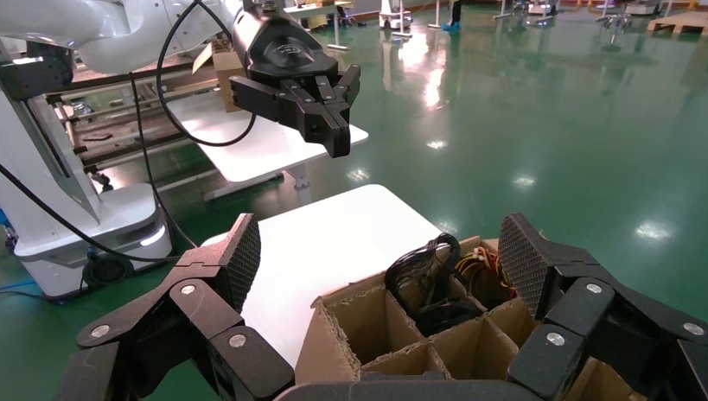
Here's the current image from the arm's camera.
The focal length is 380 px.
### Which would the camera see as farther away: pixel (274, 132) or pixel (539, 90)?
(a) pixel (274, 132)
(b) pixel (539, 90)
(b) pixel (539, 90)

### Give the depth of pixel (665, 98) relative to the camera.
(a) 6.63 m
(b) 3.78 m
(b) 3.78 m

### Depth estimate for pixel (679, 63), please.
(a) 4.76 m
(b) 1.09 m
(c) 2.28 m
(a) 4.76 m

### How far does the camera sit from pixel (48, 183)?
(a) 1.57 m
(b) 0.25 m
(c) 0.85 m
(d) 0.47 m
(a) 1.57 m

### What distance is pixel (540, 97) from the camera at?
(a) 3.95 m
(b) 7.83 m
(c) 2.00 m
(a) 3.95 m

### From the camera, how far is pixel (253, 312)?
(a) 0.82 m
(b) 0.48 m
(a) 0.82 m

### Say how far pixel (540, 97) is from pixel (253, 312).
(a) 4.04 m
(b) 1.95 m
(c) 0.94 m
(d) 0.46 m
(a) 4.04 m

